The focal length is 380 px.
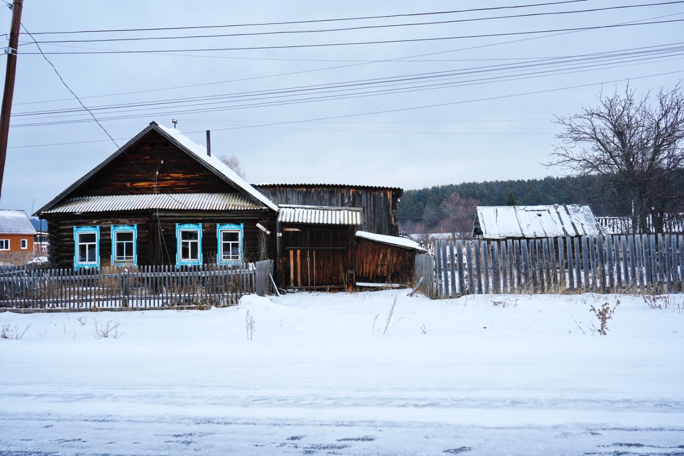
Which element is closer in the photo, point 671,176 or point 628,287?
point 628,287

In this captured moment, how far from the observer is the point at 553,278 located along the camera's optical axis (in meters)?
11.3

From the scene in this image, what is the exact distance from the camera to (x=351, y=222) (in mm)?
16516

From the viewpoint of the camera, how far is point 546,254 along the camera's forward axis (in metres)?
11.4

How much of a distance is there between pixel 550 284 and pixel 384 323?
6418mm

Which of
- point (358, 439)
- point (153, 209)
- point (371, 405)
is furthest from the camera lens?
point (153, 209)

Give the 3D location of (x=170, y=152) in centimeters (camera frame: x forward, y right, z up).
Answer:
(1738, -791, 350)

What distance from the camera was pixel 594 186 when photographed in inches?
742

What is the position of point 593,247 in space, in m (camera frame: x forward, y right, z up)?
(11.16, 7.47, -0.59)

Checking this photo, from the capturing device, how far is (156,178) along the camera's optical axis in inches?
683

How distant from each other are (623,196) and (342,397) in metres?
21.4

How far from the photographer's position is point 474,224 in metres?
34.9

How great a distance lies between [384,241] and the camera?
17.3m

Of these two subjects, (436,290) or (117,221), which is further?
(117,221)

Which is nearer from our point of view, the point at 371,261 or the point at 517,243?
the point at 517,243

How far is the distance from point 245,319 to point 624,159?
1926 centimetres

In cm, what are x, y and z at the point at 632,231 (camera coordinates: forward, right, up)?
(1934, 1493, -19)

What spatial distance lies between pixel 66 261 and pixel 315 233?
1118cm

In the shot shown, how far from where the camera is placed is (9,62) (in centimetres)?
809

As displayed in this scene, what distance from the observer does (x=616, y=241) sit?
36.6 ft

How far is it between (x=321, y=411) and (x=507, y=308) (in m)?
6.92

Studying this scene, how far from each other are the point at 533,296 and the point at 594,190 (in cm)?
1222

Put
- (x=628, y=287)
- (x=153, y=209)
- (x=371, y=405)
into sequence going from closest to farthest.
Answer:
1. (x=371, y=405)
2. (x=628, y=287)
3. (x=153, y=209)
